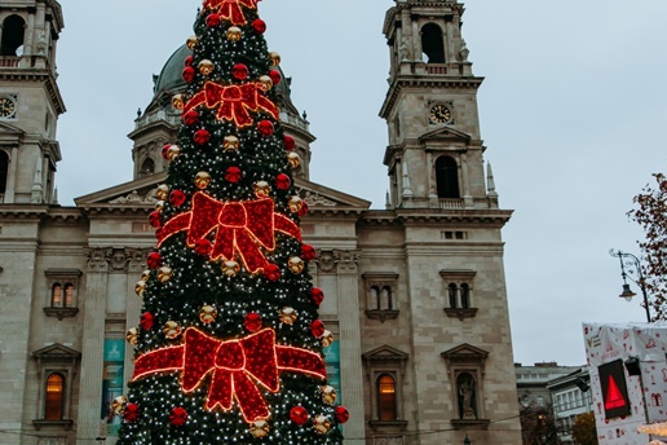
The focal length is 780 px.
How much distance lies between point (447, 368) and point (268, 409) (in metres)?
32.4

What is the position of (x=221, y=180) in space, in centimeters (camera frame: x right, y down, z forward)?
(-189, -71, 1299)

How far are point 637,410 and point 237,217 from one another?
16.7 m

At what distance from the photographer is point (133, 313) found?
4094cm

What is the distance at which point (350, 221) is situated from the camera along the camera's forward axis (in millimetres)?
44682

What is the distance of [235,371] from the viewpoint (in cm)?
1173

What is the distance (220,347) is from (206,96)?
14.9 ft

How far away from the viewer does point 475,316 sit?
44.3 m

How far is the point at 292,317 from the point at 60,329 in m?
32.3

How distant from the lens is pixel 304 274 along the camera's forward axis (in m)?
13.3

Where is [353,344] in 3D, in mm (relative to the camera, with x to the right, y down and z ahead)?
(1025, 6576, 42107)

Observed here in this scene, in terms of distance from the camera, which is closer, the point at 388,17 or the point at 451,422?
the point at 451,422

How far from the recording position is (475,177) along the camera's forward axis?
47328mm

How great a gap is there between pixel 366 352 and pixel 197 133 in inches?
1219

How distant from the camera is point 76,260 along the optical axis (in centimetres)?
4243

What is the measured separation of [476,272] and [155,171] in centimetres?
2612

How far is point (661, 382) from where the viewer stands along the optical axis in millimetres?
24343

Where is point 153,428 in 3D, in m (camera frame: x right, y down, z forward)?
(-2.76, 3.16, 11.63)

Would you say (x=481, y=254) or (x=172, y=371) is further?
(x=481, y=254)

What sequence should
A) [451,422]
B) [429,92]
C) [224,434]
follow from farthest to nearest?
[429,92], [451,422], [224,434]

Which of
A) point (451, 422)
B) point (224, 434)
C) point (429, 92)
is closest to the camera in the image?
point (224, 434)

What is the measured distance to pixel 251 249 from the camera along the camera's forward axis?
1257 cm

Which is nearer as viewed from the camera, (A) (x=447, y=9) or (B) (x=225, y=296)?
(B) (x=225, y=296)
